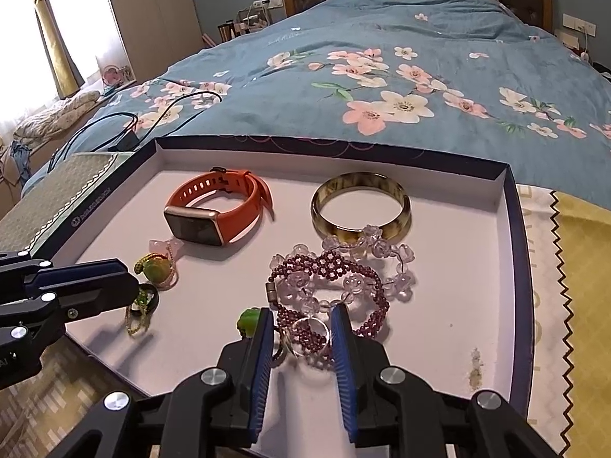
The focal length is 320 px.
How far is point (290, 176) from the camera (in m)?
0.238
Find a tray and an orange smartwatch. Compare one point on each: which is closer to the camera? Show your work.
Tray: pixel (470, 300), depth ~ 14.6 cm
Orange smartwatch: pixel (193, 224), depth ~ 19.1 cm
Comparison: 14.6 < 19.1
Closer: tray
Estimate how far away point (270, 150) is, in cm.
23.7
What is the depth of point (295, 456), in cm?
10.8
